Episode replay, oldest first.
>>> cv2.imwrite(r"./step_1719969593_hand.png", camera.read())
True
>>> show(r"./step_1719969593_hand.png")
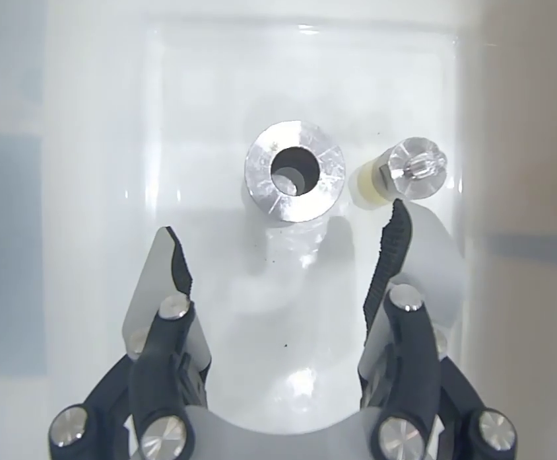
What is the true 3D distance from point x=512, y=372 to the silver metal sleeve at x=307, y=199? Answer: 12.3 cm
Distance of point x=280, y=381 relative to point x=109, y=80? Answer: 17.9 cm
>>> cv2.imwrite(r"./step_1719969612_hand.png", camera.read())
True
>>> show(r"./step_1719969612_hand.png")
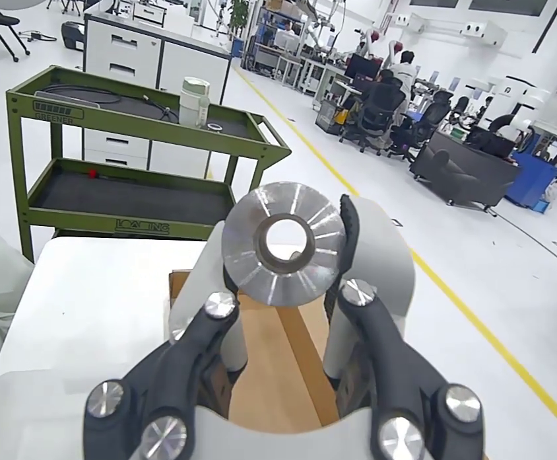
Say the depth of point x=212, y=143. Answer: 90.4 cm
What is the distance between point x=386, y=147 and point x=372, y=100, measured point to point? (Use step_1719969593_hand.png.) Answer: 2.6 cm
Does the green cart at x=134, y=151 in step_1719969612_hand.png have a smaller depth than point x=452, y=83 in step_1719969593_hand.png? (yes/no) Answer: no
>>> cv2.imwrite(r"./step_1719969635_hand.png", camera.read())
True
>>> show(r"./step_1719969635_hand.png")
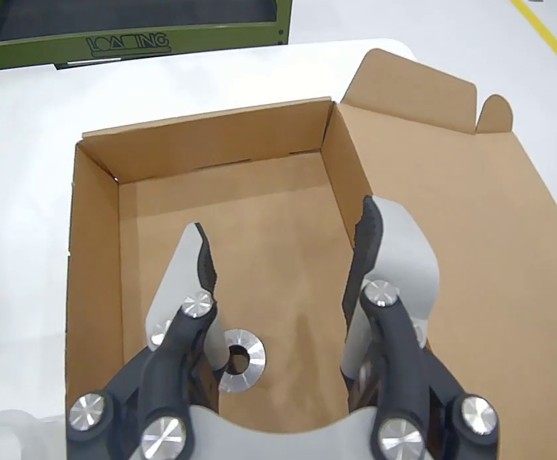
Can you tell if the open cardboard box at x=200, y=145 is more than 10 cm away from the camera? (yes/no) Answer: yes
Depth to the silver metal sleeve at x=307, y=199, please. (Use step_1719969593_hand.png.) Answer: 11.8 cm
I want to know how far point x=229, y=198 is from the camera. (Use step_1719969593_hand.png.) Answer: 16.9 cm
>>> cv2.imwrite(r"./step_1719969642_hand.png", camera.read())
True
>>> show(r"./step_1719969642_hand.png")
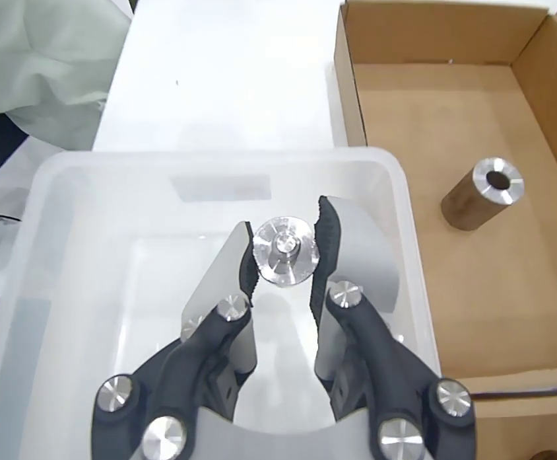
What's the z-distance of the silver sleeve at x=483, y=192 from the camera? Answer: 21.1 cm
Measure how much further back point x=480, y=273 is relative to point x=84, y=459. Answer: 3.9 cm
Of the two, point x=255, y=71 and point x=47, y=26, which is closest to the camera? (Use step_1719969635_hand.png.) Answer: point x=255, y=71
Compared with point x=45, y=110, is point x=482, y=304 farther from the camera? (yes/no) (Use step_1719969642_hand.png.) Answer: no
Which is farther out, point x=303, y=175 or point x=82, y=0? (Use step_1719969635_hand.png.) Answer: point x=82, y=0
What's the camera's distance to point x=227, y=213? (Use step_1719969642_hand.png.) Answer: 23.0 cm
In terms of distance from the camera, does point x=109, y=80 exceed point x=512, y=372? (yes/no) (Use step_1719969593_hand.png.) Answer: yes
